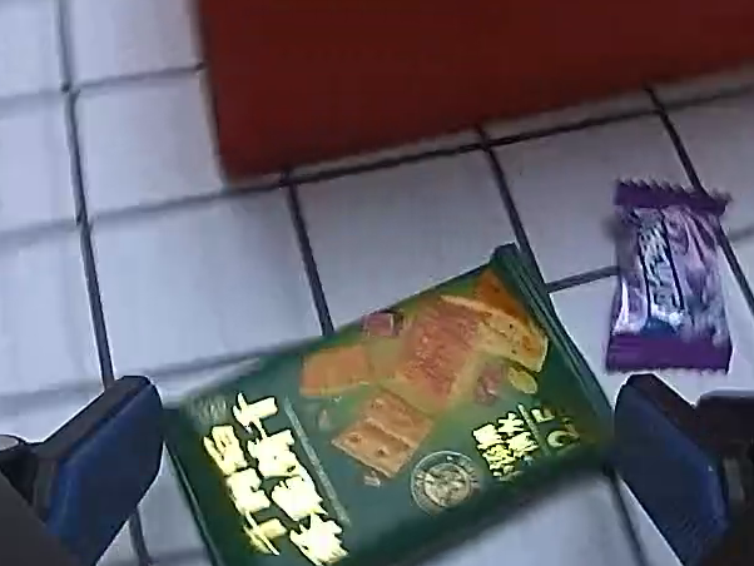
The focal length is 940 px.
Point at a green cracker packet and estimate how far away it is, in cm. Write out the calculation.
Location: (361, 450)
Edge pixels: (335, 332), (439, 547)
Span in pixels = √((439 − 335)² + (547 − 332)²) = 239 px
True span ≈ 4.6 cm
Distance = focal length × true span ÷ span in pixels = 940 × 4.6 ÷ 239 = 18.1 cm
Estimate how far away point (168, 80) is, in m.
0.225
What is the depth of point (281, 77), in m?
0.182
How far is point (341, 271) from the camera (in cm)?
20.1
